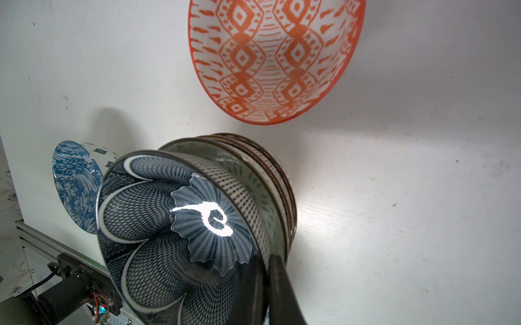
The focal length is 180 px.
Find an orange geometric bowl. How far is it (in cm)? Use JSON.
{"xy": [272, 51], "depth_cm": 16.1}
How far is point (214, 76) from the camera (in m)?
0.145
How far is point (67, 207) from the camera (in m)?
0.254
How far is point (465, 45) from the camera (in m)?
0.124
